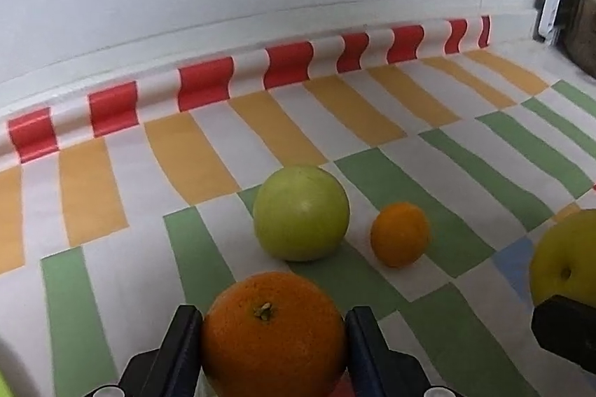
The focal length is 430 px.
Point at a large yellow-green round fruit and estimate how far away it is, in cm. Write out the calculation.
Position in the image: (299, 204)
Opposite edges: (253, 213), (349, 213)
Apparent span = 349 - 253 = 96 px
Real span ≈ 4.8 cm
Depth = focal length · real span / apparent span = 430 · 4.8 / 96 = 21.5 cm
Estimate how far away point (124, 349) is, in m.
0.186
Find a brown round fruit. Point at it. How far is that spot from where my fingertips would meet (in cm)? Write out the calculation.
Where the fingertips would meet: pixel (271, 320), depth ≈ 13.1 cm
Brown round fruit: pixel (272, 337), depth ≈ 10.3 cm
Forward = object depth - fingertip depth = 10.3 - 13.1 = -2.8 cm
Right of the fingertips ≈ 0.0 cm
Down from the fingertips ≈ -0.3 cm
Total distance = √(forward² + right² + down²) = √((-2.8)² + 0.0² + (-0.3)²) = 2.8 cm
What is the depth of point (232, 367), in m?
0.103
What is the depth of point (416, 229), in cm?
21.0
